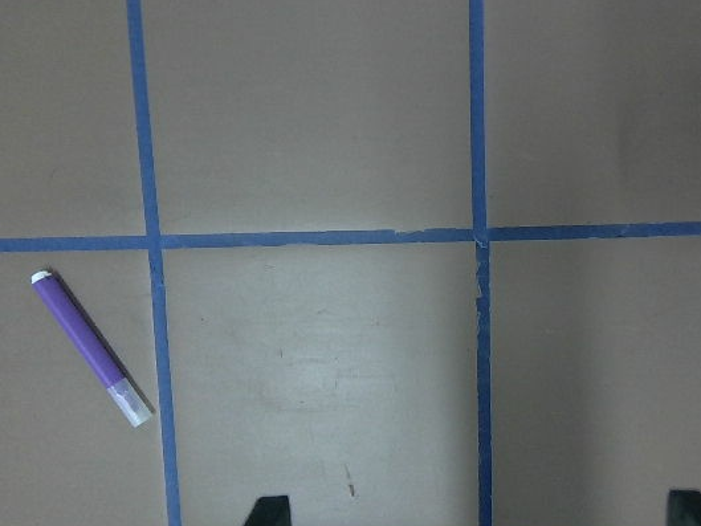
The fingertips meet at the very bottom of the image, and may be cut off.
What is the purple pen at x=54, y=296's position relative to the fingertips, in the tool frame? 28.8 centimetres to the left, 1.7 centimetres up and 29.2 centimetres forward from the fingertips.
